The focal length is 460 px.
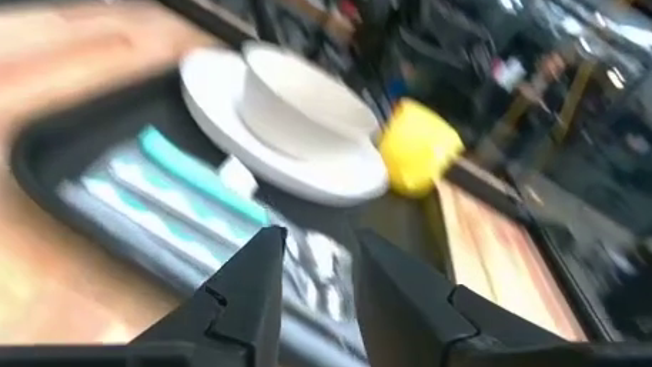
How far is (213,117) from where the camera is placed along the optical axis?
0.431 metres

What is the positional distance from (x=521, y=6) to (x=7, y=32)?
4.320 m

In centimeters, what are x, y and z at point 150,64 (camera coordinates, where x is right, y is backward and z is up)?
(-20.2, -51.7, 13.7)

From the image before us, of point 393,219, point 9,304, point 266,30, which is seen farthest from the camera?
point 266,30

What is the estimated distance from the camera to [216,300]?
0.069m

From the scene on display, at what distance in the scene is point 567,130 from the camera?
4.129 metres

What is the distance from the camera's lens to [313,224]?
428 millimetres

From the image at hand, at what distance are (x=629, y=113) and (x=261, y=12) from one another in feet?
13.518

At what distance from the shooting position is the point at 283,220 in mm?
384

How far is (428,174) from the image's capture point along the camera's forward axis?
58.6cm

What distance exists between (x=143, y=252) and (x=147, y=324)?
4.2cm

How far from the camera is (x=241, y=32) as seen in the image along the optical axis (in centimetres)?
76.1

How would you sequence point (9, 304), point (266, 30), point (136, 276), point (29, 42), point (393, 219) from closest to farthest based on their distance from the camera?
point (9, 304), point (136, 276), point (29, 42), point (393, 219), point (266, 30)

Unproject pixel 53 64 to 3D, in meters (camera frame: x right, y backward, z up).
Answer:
(-0.249, -0.401, 0.108)

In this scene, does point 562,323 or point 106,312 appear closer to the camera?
point 106,312

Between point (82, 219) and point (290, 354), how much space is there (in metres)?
0.143

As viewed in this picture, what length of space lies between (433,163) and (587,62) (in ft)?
13.364

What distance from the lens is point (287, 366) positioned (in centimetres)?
27.7

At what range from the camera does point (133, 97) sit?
397 mm

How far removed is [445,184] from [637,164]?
400.5 centimetres

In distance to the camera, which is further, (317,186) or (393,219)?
(393,219)

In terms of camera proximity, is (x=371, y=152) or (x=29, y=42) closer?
(x=29, y=42)

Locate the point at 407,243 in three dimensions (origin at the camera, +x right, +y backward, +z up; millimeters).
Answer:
(86, -508, -64)
